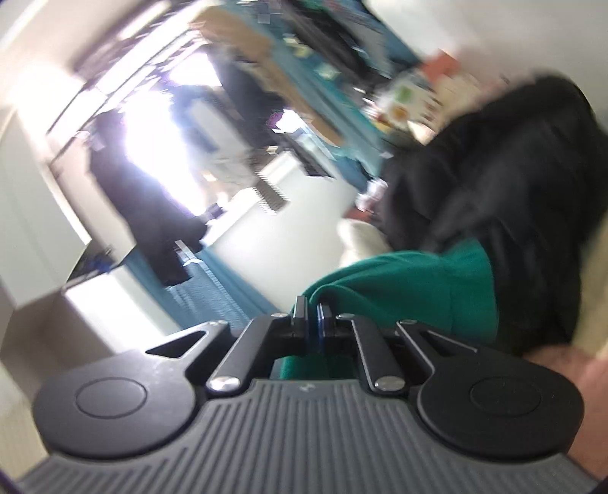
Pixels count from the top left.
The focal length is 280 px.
Operator: camera distance: point x=79, y=129 less than point x=263, y=275? Return a boolean.
Robot: true
Operator: Point x=303, y=250 or point x=295, y=95, which one's closer? Tell me briefly.
Robot: point x=295, y=95
Operator: For this photo, is point x=533, y=292 or point x=208, y=91 closer to the camera? Answer in a sentence.
Robot: It looks like point x=533, y=292 is nearer.
Operator: Find the distance between point x=474, y=36 and the camera. I need it in m. A rough figure will do. Tell me briefly.
Robot: Somewhere near 1.00 m.
Operator: Any idea how far point x=79, y=129 is from point x=533, y=292? I need it in m. A rough figure will do. Answer in a sentence.
Robot: My estimate is 1.92 m.
